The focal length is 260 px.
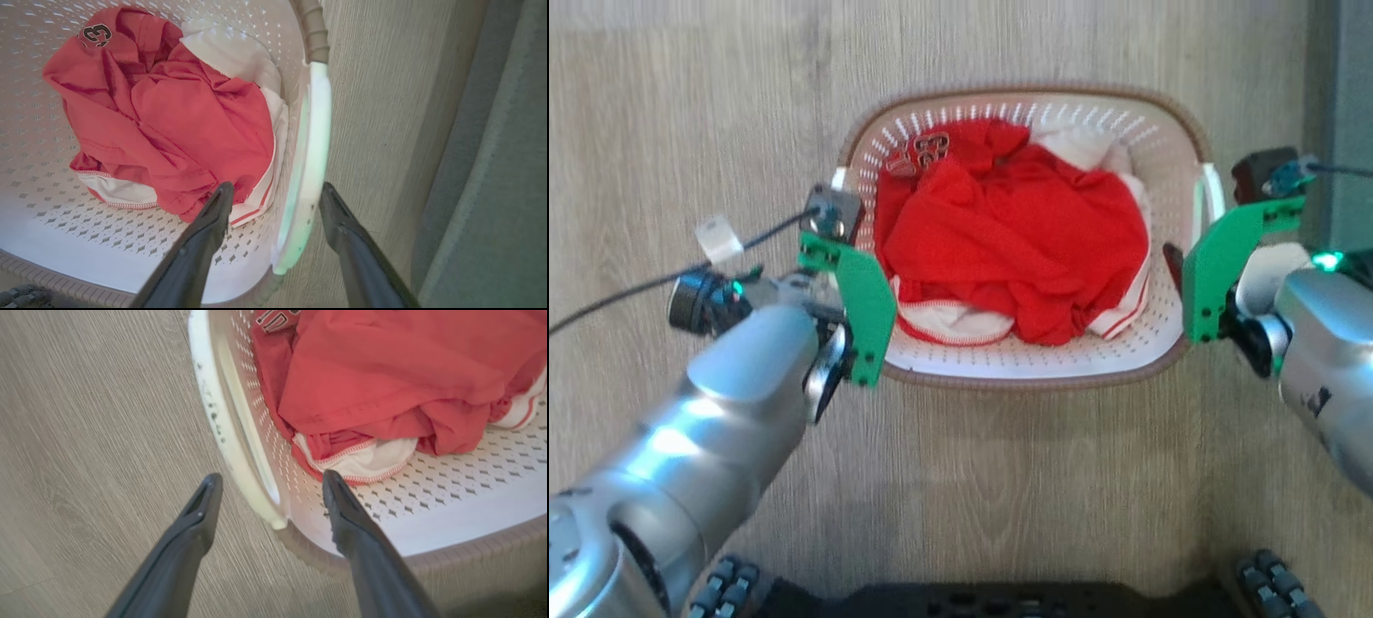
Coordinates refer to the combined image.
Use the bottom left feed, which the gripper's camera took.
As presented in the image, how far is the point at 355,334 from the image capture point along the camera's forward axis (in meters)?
0.167

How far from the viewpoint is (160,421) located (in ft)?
0.885

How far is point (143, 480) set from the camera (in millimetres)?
288

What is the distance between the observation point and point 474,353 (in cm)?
18.8

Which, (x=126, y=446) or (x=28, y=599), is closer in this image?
(x=126, y=446)

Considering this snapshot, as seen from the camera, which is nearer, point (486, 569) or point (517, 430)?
point (517, 430)

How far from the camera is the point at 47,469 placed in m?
0.283

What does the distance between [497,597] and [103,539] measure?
52.5 centimetres

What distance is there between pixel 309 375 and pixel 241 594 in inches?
11.44

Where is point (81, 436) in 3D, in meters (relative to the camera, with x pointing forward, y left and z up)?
(0.272, 0.206, 0.029)

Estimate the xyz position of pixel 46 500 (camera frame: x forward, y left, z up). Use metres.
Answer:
(0.295, 0.263, -0.043)

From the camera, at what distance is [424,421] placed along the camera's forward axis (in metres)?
0.208

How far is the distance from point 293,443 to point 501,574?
0.361 metres

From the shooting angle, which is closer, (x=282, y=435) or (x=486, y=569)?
(x=282, y=435)

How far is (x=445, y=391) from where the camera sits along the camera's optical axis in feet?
0.614

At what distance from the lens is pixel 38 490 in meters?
0.291

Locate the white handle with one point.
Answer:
(219, 412)

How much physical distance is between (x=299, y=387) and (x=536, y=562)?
16.59 inches
